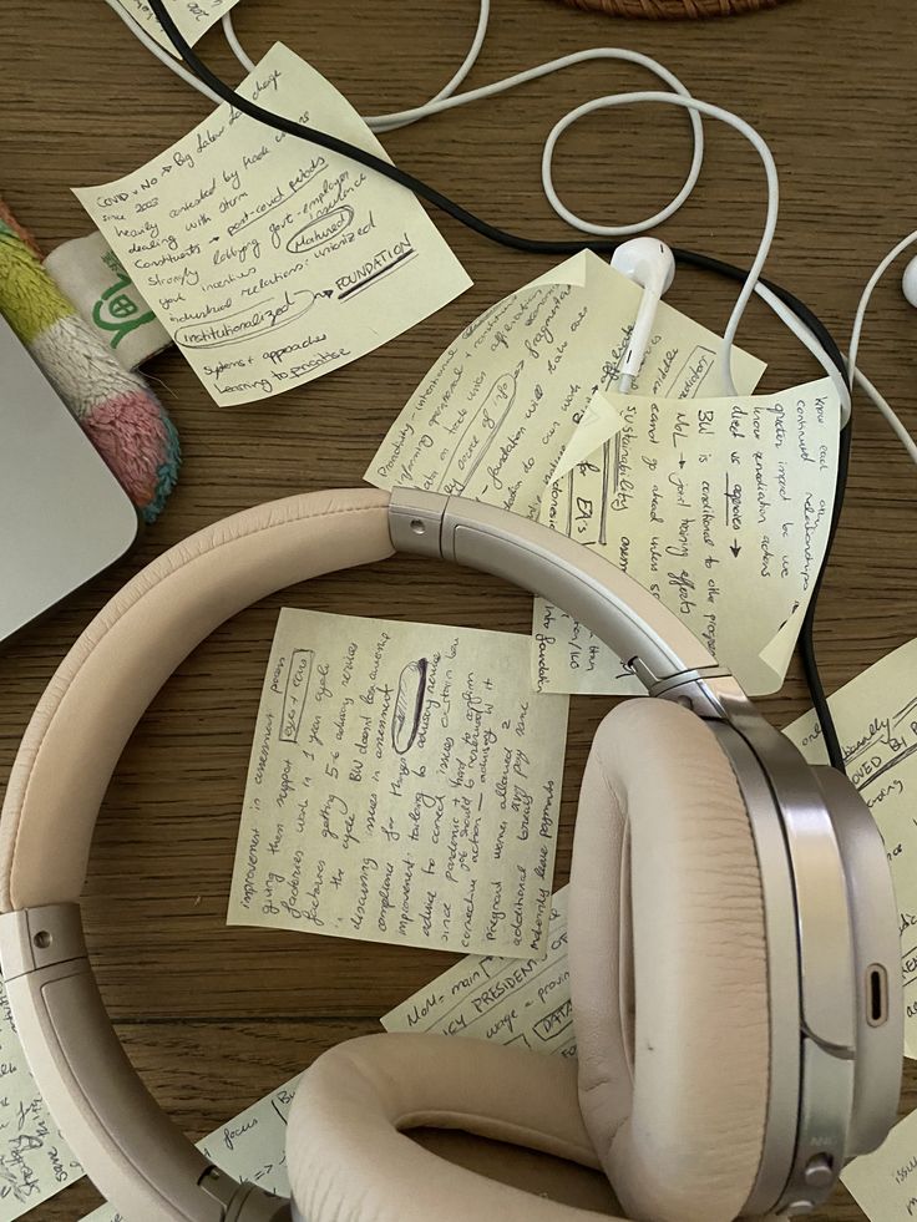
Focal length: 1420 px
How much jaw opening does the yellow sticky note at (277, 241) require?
Approx. 8.5cm
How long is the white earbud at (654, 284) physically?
Approx. 3.9cm
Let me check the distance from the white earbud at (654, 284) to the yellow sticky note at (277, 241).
Approx. 9.7cm
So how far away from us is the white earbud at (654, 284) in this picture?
Approx. 35.3cm
